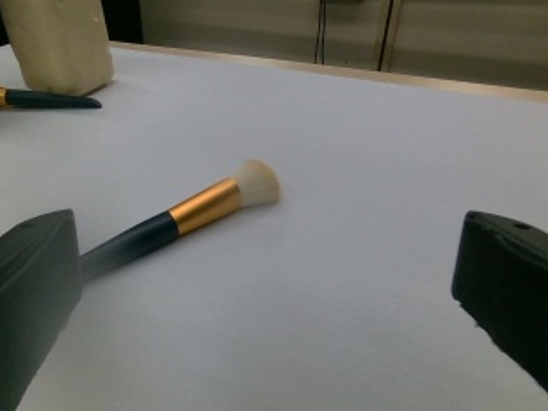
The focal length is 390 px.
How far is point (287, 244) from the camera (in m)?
0.224
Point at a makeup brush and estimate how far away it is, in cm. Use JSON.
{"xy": [248, 189], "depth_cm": 24.5}
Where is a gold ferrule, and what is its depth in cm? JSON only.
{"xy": [216, 201], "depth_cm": 23.7}
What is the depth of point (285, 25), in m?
1.500
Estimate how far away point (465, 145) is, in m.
0.310
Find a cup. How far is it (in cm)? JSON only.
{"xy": [52, 13], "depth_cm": 36.7}
